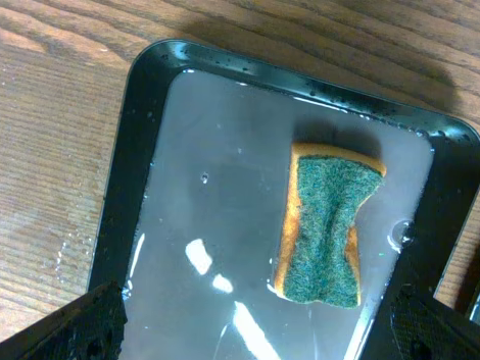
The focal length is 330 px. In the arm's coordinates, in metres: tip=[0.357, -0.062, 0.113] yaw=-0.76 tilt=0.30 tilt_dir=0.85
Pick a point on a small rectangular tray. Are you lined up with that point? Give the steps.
Small rectangular tray: at (219, 108)
Going straight down, the gripper lands at: (259, 207)
Gap right in the image ~ -0.025 m
Gap up in the image ~ 0.063 m
Image right, in the arm's axes = (cos(yaw), sin(yaw)) = (cos(-0.76), sin(-0.76)) = (0.725, -0.689)
Image up, in the arm's axes = (-sin(yaw), cos(yaw)) = (0.689, 0.725)
Move = gap right * image right + gap up * image up = -0.025 * (0.725, -0.689) + 0.063 * (0.689, 0.725) = (0.025, 0.063) m
Target = tip + move = (0.357, -0.062) + (0.025, 0.063) = (0.382, 0.001) m
Length of the move = sqrt(0.025**2 + 0.063**2) = 0.068 m
Lined up (within 0.02 m)? 0.068 >= 0.02, so no
